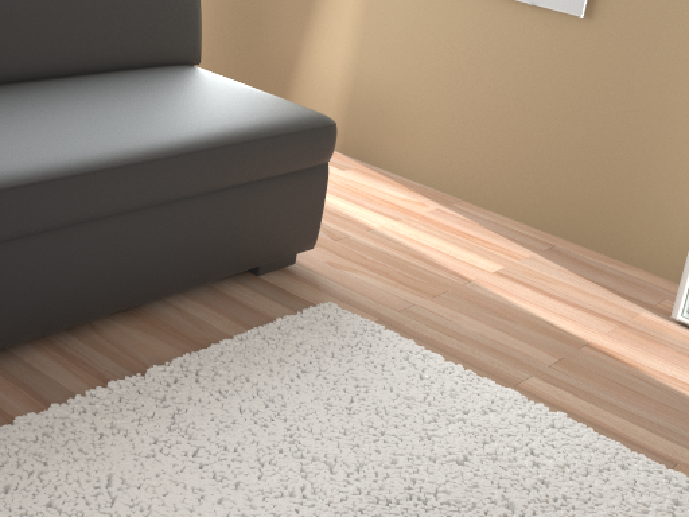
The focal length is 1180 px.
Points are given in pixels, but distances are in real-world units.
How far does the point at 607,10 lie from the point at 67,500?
2.48 m

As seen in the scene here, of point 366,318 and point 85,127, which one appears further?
point 366,318

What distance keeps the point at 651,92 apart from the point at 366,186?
3.40 feet

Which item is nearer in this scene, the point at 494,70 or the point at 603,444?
the point at 603,444

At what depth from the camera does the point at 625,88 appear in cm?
388

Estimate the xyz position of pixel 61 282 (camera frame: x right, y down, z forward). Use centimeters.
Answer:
(-64, 6, 267)

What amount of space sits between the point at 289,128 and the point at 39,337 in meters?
0.86

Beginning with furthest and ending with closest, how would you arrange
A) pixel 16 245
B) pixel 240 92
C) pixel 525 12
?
pixel 525 12 > pixel 240 92 > pixel 16 245

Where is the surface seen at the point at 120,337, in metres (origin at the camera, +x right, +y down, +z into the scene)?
(-0.55, 0.19, 2.88)

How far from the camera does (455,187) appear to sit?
4.33m

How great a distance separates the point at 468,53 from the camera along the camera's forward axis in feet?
13.7

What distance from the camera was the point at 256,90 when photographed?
341 centimetres

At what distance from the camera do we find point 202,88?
3310 mm

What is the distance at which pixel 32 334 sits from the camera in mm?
2669

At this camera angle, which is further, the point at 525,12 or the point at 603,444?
the point at 525,12

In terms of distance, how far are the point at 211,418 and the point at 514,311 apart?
1207 millimetres

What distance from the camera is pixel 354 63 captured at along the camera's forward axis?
448 cm

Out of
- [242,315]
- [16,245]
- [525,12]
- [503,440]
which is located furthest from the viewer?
[525,12]

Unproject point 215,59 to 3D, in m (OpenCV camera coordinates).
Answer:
(-0.54, -0.83, 4.89)

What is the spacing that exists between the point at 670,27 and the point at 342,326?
4.95 ft

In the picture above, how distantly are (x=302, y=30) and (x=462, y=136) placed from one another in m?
0.81

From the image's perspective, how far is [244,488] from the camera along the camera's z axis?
2.35m

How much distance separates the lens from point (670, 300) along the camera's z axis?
3.77 metres
